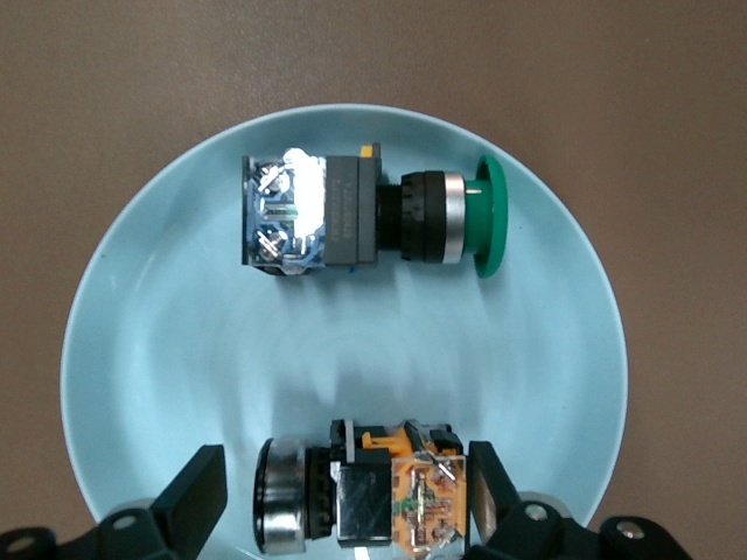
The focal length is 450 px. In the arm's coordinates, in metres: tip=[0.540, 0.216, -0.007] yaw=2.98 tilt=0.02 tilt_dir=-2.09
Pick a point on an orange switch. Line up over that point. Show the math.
Orange switch: at (363, 503)
Going straight down, the gripper lands at: (348, 456)
Gap right in the image ≈ 0.005 m
Gap up in the image ≈ -0.002 m
Image right, in the arm's axes = (cos(yaw), sin(yaw)) = (cos(2.98), sin(2.98)) = (-0.987, 0.161)
Image up, in the arm's axes = (-sin(yaw), cos(yaw)) = (-0.161, -0.987)
Move = gap right × image right + gap up × image up = 0.005 × (-0.987, 0.161) + (-0.002) × (-0.161, -0.987) = (-0.005, 0.003) m
Target = tip + move = (0.540, 0.216) + (-0.005, 0.003) = (0.535, 0.219) m
Distance to move = √((-0.005)² + 0.003²) = 0.006 m
Lined up to begin with (within 0.02 m)? 0.006 < 0.02, so yes
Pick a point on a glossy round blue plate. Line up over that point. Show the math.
Glossy round blue plate: at (141, 351)
Going straight down, the gripper lands at: (348, 456)
Gap right in the image ≈ -0.073 m
Gap up in the image ≈ 0.040 m
Image right, in the arm's axes = (cos(yaw), sin(yaw)) = (cos(2.98), sin(2.98)) = (-0.987, 0.161)
Image up, in the arm's axes = (-sin(yaw), cos(yaw)) = (-0.161, -0.987)
Move = gap right × image right + gap up × image up = -0.073 × (-0.987, 0.161) + 0.040 × (-0.161, -0.987) = (0.066, -0.051) m
Target = tip + move = (0.540, 0.216) + (0.066, -0.051) = (0.606, 0.165) m
Distance to move = √(0.066² + (-0.051)²) = 0.083 m
Lined up to begin with (within 0.02 m)? 0.083 ≥ 0.02, so no
